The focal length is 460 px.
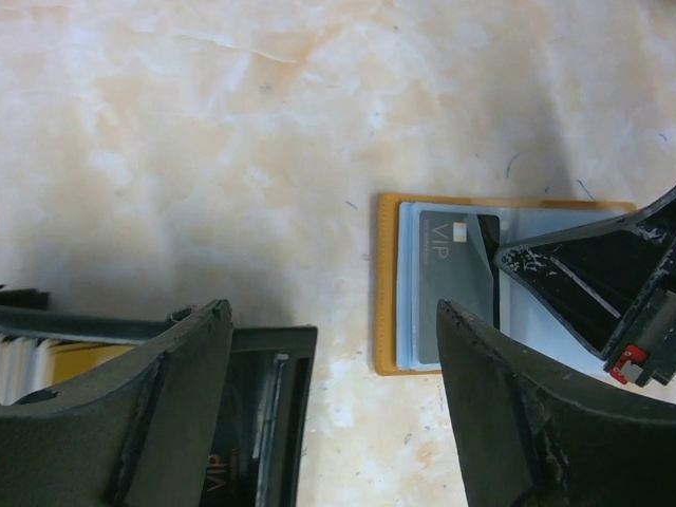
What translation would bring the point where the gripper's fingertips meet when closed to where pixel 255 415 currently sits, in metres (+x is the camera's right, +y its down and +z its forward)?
(-0.039, 0.061, 0.075)

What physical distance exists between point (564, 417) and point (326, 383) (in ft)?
0.666

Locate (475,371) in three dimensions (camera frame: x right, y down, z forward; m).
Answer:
(0.033, 0.028, 0.108)

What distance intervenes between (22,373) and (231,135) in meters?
0.154

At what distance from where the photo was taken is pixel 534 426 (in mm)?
77

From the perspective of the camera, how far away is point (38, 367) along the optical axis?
0.635 ft

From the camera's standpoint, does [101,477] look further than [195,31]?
No

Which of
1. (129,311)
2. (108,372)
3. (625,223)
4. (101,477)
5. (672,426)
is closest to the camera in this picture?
(672,426)

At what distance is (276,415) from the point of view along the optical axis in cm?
21.4

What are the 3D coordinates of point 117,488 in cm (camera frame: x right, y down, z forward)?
(-3.5, 3.7, 7.1)

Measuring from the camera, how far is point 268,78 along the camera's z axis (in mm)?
261

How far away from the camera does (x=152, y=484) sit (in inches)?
3.35

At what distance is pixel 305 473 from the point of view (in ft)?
0.840

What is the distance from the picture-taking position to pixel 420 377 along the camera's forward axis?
268 mm

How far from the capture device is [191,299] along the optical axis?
0.250m

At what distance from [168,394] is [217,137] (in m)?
0.191

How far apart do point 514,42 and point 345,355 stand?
0.718ft

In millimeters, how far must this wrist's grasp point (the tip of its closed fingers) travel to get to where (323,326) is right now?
114

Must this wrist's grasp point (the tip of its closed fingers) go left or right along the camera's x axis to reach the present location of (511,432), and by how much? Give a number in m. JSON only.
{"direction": "right", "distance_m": 0.035}

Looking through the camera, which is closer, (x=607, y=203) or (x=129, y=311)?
(x=129, y=311)

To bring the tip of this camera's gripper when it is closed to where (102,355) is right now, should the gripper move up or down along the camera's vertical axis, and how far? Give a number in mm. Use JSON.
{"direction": "down", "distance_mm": 28}

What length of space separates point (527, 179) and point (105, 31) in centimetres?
26.0

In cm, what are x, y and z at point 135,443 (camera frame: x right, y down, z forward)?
(-3.5, 3.3, 7.8)

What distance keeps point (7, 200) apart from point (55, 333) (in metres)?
0.116

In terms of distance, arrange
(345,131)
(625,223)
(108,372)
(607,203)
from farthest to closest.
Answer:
(607,203) → (345,131) → (625,223) → (108,372)

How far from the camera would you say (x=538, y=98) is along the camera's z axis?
28.5 cm

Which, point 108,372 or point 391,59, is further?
point 391,59
